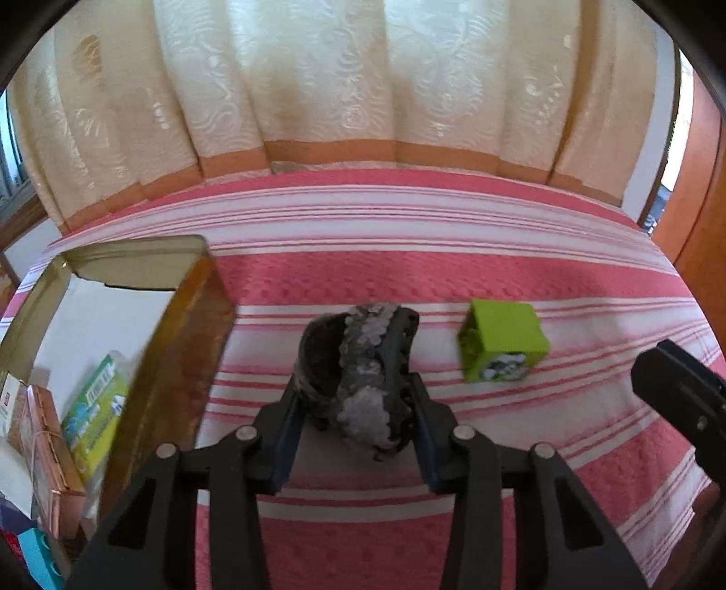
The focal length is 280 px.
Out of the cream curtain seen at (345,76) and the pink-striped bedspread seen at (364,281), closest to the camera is the pink-striped bedspread.
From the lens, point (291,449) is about 8.2cm away.
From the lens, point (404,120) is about 27.6cm away.
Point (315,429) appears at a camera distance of 11.7cm.
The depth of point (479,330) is 11.9cm.
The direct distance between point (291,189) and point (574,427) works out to 31.9cm.
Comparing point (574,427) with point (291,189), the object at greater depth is point (291,189).
